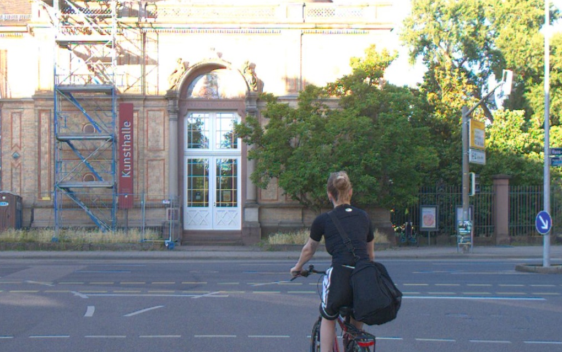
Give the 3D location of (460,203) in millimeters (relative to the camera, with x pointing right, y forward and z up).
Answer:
(8730, 43891, -1310)

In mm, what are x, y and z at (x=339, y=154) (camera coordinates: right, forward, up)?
(2370, 36360, 814)

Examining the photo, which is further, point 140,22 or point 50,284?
point 140,22

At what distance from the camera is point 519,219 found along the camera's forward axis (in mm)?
45536

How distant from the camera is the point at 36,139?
40.6 meters

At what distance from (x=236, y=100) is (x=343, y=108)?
4932mm

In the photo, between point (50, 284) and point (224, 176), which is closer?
point (50, 284)

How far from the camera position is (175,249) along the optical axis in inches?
1425

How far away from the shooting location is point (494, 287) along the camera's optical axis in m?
19.1

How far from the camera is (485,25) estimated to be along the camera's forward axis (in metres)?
77.0

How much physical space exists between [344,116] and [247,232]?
6806mm

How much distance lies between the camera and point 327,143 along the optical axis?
3626 cm

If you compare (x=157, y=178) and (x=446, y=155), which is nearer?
(x=157, y=178)

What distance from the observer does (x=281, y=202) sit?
40897 millimetres

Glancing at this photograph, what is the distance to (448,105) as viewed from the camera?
4485 centimetres

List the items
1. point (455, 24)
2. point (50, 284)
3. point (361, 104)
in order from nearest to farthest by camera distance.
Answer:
1. point (50, 284)
2. point (361, 104)
3. point (455, 24)

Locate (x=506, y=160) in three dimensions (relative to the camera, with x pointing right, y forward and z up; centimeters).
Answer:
(1088, 4386, 67)

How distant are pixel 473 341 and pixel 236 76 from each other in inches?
1203

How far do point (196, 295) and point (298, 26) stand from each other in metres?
25.7

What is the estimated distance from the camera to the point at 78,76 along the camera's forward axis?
126ft

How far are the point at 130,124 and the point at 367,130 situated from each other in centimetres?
989

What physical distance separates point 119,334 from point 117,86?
99.1 feet

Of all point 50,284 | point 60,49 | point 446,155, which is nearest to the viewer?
point 50,284
